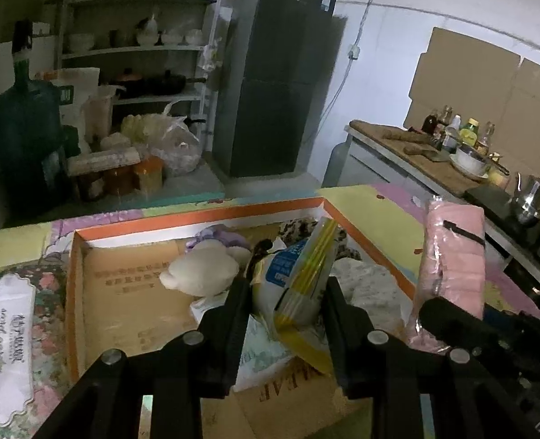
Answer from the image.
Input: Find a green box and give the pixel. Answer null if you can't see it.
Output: null
